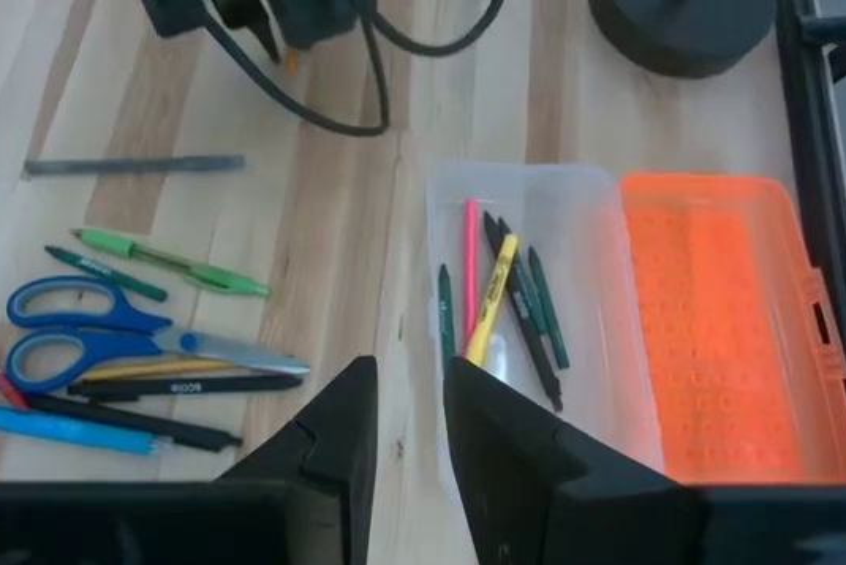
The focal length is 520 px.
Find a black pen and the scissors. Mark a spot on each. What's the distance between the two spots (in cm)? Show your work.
Black pen: pixel (116, 390), depth: about 31.7 cm
Scissors: pixel (141, 334), depth: about 32.6 cm
Difference in the image plane: about 3.6 cm
Depth difference = 32.6 - 31.7 = 0.9 cm
Straight-line distance = sqrt(difference in the image plane^2 + depth difference^2) = sqrt(3.6^2 + 0.9^2) = 3.7 cm
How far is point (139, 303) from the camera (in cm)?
33.9
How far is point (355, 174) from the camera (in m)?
0.380
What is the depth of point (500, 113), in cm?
40.7
